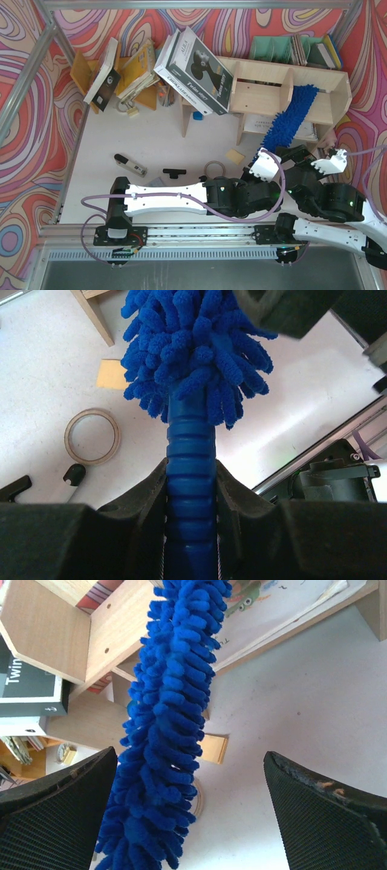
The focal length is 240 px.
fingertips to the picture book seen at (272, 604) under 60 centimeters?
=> yep
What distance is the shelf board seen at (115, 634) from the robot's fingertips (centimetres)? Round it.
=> about 26 centimeters
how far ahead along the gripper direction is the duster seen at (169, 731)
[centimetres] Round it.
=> about 2 centimeters
